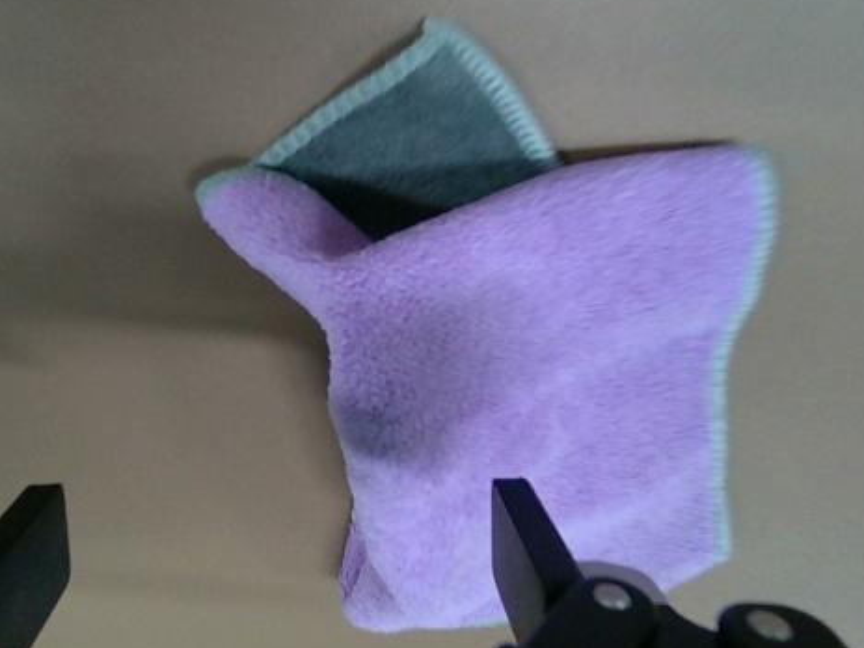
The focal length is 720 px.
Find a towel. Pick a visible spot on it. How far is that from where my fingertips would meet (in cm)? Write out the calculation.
Where the fingertips would meet: at (283, 490), depth: about 16.4 cm
Towel: at (539, 328), depth: about 18.4 cm
Forward = object depth - fingertip depth = 18.4 - 16.4 = 2.0 cm
Right of the fingertips: about 6.4 cm
Down from the fingertips: about -3.4 cm
Straight-line distance = sqrt(forward^2 + right^2 + down^2) = sqrt(2.0^2 + 6.4^2 + (-3.4)^2) = 7.5 cm
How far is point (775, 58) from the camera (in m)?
0.17
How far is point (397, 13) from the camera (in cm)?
16.6
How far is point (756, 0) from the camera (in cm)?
16.7
